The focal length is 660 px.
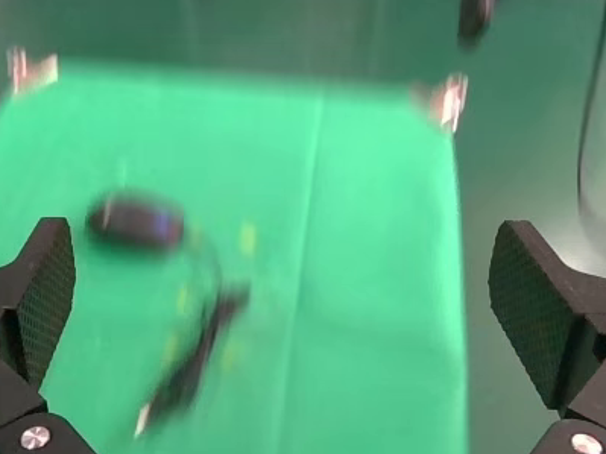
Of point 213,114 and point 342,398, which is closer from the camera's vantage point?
point 342,398

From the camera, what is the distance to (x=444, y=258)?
676 millimetres

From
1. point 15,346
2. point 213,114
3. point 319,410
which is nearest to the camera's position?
point 15,346

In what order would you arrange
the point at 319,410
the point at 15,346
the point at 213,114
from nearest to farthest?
the point at 15,346 < the point at 319,410 < the point at 213,114

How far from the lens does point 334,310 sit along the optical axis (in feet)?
2.069

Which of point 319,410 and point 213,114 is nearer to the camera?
point 319,410

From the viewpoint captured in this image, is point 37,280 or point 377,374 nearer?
point 37,280

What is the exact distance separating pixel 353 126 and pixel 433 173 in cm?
11.4

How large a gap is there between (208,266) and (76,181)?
0.640 feet

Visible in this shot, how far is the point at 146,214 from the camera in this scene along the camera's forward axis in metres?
0.669

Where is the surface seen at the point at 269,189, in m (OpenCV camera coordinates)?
(-0.038, -0.042, 0.727)

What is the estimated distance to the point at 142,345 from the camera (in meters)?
0.594

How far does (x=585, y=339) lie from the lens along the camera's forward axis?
123mm

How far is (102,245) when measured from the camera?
664 millimetres

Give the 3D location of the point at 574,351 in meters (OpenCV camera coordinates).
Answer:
(0.050, 0.023, 0.127)

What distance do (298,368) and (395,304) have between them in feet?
0.378

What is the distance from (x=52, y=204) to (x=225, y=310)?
0.775 feet

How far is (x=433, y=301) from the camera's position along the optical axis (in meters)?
0.641

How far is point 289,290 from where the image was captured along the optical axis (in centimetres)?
64.1

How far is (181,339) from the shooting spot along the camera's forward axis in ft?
1.966

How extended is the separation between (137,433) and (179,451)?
39mm

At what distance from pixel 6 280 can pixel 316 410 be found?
1.534 ft

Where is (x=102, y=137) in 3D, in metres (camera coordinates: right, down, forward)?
(-0.240, -0.107, 0.769)
